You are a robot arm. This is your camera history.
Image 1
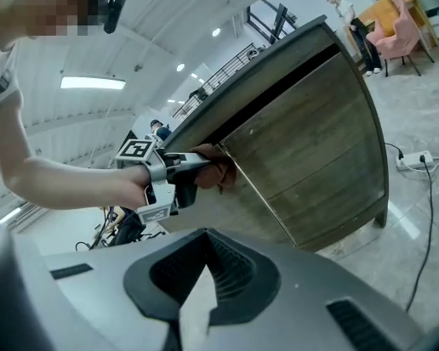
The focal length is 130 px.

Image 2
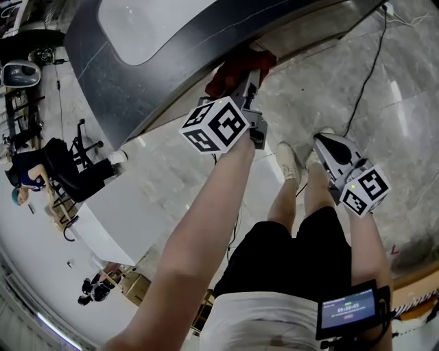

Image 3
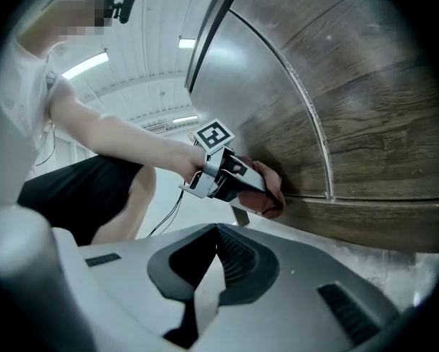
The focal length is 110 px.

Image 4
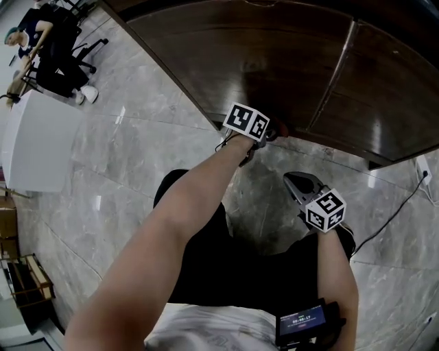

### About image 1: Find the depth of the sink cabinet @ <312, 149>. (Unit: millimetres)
Estimated at 266 millimetres.

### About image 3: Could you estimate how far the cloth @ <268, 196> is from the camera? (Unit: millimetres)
Roughly 200 millimetres.

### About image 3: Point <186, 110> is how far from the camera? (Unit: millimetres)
Maybe 3744 millimetres.

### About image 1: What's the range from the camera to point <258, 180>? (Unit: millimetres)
I'd say 325 millimetres.

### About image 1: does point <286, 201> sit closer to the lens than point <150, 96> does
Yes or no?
Yes

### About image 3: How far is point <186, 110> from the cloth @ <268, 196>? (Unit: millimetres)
Just about 4619 millimetres.

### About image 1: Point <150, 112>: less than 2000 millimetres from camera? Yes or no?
No

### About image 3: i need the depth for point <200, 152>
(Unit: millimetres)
It's roughly 206 millimetres from the lens.

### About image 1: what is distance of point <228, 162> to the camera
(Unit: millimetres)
Roughly 275 millimetres from the viewpoint.

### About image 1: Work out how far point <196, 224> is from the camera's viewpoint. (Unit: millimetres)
Estimated at 432 millimetres.

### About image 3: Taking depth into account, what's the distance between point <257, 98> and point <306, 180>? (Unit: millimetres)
182 millimetres or so.

